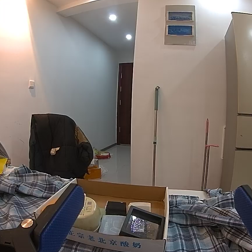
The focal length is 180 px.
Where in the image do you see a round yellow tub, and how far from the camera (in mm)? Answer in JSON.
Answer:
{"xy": [89, 216], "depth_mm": 260}

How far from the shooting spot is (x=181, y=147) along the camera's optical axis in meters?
1.665

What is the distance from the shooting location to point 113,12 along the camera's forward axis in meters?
2.375

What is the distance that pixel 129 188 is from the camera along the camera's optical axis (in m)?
0.411

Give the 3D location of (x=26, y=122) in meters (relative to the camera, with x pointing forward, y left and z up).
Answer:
(1.955, 1.231, 0.054)

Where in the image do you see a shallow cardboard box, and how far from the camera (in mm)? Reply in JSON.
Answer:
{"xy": [129, 243], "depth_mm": 230}

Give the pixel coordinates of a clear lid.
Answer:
(142,223)

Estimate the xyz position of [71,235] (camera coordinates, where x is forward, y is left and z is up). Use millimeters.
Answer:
(254, 101, -183)

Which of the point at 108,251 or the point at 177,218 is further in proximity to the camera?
the point at 177,218

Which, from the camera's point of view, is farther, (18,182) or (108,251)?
(18,182)

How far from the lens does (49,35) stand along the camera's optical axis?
2114 mm

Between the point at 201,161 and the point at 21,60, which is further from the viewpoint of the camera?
the point at 21,60

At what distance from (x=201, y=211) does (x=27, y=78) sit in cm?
223.5

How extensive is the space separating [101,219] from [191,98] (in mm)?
1538

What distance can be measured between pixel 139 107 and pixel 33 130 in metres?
1.075

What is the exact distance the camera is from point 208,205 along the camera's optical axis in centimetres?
34.4

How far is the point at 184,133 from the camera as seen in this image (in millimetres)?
1649

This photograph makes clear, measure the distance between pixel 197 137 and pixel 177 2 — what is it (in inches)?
59.52

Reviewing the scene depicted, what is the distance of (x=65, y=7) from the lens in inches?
81.63

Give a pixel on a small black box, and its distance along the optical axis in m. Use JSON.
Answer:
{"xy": [116, 208], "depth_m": 0.331}

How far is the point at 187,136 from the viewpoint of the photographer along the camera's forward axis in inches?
64.67
